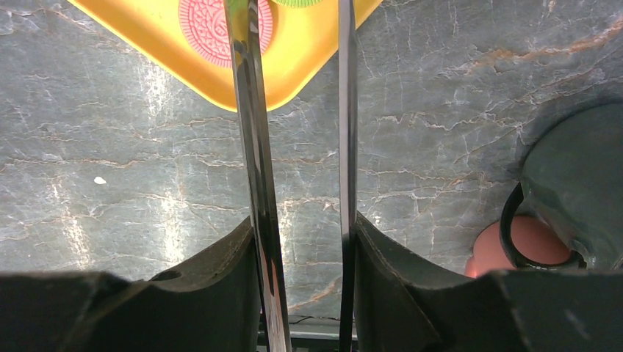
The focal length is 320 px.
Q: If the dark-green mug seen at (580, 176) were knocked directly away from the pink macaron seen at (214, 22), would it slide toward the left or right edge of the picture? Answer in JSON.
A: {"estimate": "right"}
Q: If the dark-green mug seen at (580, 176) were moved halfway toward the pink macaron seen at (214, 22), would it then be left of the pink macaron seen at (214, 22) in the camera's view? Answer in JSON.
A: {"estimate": "no"}
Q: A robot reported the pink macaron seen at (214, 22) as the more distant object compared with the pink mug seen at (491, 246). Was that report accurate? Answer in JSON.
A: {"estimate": "no"}
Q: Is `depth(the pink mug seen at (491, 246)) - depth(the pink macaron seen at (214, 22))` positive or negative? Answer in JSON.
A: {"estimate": "positive"}
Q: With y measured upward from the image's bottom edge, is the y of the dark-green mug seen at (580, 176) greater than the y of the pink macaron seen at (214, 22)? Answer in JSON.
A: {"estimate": "no"}
